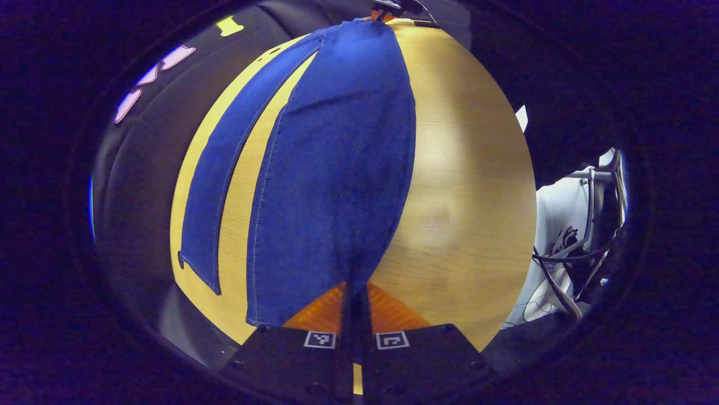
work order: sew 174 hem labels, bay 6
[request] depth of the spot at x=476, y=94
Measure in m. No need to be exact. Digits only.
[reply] 0.14
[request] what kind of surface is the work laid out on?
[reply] a pale wooden table
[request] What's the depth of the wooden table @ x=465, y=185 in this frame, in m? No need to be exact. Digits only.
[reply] 0.13
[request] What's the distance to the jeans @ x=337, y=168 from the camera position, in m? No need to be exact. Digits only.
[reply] 0.17
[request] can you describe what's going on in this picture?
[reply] a fisheye view from a gripper looks down at a pair of blue jeans lying on a light wooden table. the gripper's dark jaws with orange parts and printed markers are at the bottom. the surroundings are dark, with some cables and pale stuff off to the right.
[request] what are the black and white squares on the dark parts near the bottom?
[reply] printed square markers
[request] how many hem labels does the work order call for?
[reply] it calls for 174 hem labels.
